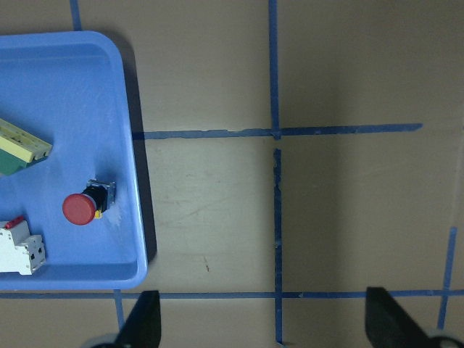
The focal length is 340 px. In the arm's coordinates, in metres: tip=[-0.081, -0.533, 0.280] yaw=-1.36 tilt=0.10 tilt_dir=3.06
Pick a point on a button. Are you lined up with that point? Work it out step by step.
Button: at (80, 208)
Spot straight below the gripper: (251, 171)
Offset right in the image ≈ -0.197 m
Offset up in the image ≈ -0.024 m
Image right, in the arm's axes = (cos(yaw), sin(yaw)) = (cos(-1.36), sin(-1.36)) = (0.209, -0.978)
Image up, in the arm's axes = (-sin(yaw), cos(yaw)) = (0.978, 0.209)
Move = offset right × image right + offset up × image up = -0.197 × (0.209, -0.978) + (-0.024) × (0.978, 0.209) = (-0.065, 0.188) m
New position = tip + move = (-0.081, -0.533) + (-0.065, 0.188) = (-0.146, -0.345) m
Distance to move = √((-0.065)² + 0.188²) = 0.199 m
Lined up (within 0.02 m)? 0.199 ≥ 0.02, so no
